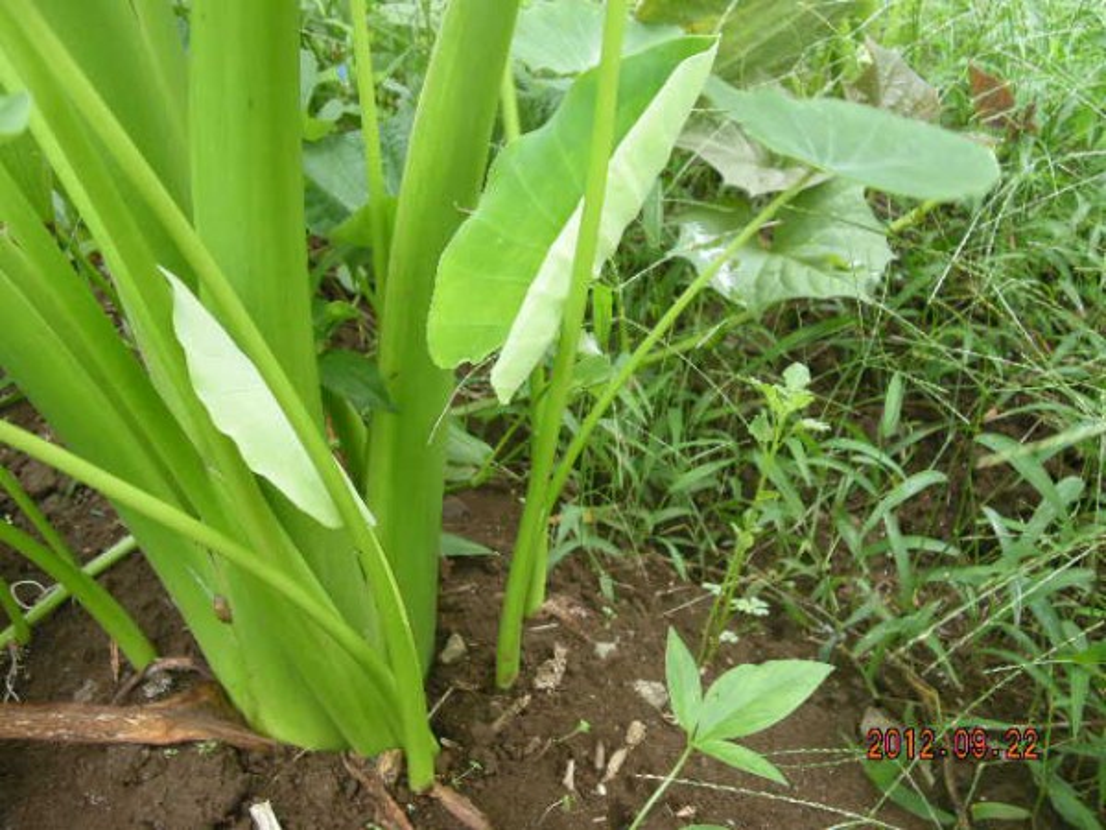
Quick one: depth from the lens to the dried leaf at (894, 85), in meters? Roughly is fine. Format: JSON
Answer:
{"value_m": 1.61}
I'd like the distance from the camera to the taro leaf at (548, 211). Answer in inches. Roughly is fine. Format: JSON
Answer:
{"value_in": 47}
